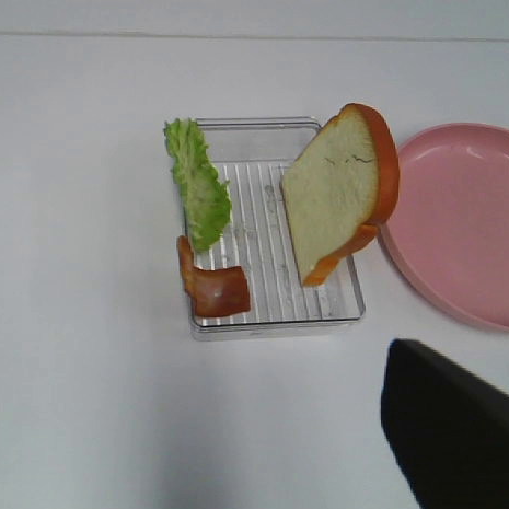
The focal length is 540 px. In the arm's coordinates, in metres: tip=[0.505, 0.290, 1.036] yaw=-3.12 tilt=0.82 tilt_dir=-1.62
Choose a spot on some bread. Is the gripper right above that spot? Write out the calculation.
Bread: at (339, 186)
Going straight down, the gripper lands at: (141, 465)
Gap right in the picture ~ 0.138 m
Gap up in the picture ~ 0.191 m
Picture right, in the arm's axes = (cos(yaw), sin(yaw)) = (cos(-3.12), sin(-3.12)) = (-1.000, -0.022)
Picture up, in the arm's axes = (-sin(yaw), cos(yaw)) = (0.022, -1.000)
Move = gap right * picture right + gap up * picture up = 0.138 * (-1.000, -0.022) + 0.191 * (0.022, -1.000) = (-0.134, -0.194) m
Target = tip + move = (0.505, 0.290) + (-0.134, -0.194) = (0.371, 0.096) m
Distance to move = sqrt((-0.134)**2 + (-0.194)**2) = 0.236 m
Lined up (within 0.02 m)? 0.236 >= 0.02, so no
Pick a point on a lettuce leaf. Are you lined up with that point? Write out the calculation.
Lettuce leaf: at (204, 194)
Going straight down, the gripper lands at: (141, 465)
Gap right in the picture ~ 0.045 m
Gap up in the picture ~ 0.222 m
Picture right, in the arm's axes = (cos(yaw), sin(yaw)) = (cos(-3.12), sin(-3.12)) = (-1.000, -0.022)
Picture up, in the arm's axes = (-sin(yaw), cos(yaw)) = (0.022, -1.000)
Move = gap right * picture right + gap up * picture up = 0.045 * (-1.000, -0.022) + 0.222 * (0.022, -1.000) = (-0.040, -0.223) m
Target = tip + move = (0.505, 0.290) + (-0.040, -0.223) = (0.465, 0.067) m
Distance to move = sqrt((-0.040)**2 + (-0.223)**2) = 0.227 m
Lined up (within 0.02 m)? 0.227 >= 0.02, so no
